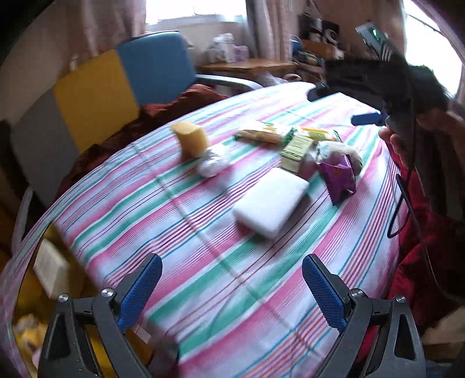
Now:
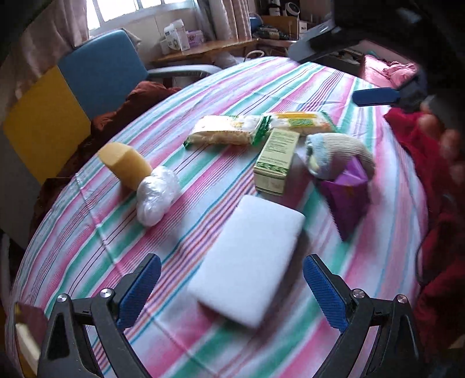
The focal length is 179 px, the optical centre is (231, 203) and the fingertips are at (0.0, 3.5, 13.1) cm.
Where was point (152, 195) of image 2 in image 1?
[215, 156]
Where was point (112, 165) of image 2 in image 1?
[185, 134]
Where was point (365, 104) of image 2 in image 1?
[359, 124]
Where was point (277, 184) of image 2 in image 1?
[294, 165]
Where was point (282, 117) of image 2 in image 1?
[304, 130]
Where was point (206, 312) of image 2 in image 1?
[240, 228]
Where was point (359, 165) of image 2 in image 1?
[347, 160]
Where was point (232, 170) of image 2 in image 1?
[267, 156]
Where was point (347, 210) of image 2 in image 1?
[336, 184]
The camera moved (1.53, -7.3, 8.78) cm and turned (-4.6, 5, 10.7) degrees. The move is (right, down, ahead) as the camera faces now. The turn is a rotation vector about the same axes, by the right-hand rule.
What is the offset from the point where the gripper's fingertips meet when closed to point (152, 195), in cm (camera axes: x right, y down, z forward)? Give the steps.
In image 1: (215, 156)
Lens distortion: small
With the camera's turn undone = (215, 156) rotated by (4.6, -5, -10.7) degrees = (188, 145)
Shift in y = 145 − 195 = -50 px
Pixels from centre = 145 − 203 = -58 px
Depth = (focal length × move down − pixels from centre × move ahead) / shift = (179 × (-7.3) − (-58) × 8.78) / (-50) = (-1306.7 − (-509.24)) / (-50) = -797.46 / (-50) = 15.9 cm
Right of the camera ≈ -7.5 cm
Down from the camera ≈ -0.8 cm
Offset = (right, down, depth) − fingertips = (-7.5, -0.8, 15.9) − (0.0, 3.5, 13.1) = (-7.5, -4.3, 2.8) cm
Would the fingertips close on that exact spot? no
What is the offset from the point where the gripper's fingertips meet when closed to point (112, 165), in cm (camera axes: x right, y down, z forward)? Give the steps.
In image 1: (185, 134)
Lens distortion: too large to triangulate
Depth ≈ 16.5 cm
Right of the camera ≈ -13.4 cm
Down from the camera ≈ -4.3 cm
Offset = (right, down, depth) − fingertips = (-13.4, -4.3, 16.5) − (0.0, 3.5, 13.1) = (-13.4, -7.8, 3.4) cm
Would the fingertips close on that exact spot? no
